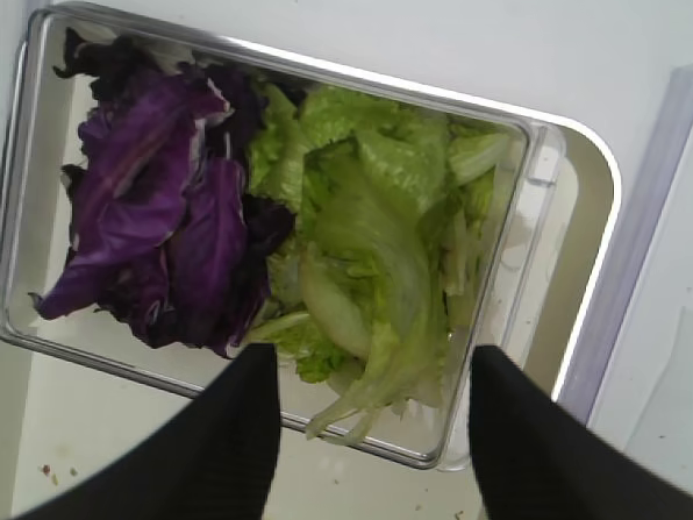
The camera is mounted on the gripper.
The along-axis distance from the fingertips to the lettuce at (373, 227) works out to 0.095 meters.
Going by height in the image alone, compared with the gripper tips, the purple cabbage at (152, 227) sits higher.
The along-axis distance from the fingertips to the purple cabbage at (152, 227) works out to 0.124 meters.
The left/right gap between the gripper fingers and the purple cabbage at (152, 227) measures 0.092 meters left.
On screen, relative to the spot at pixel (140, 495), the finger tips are higher.
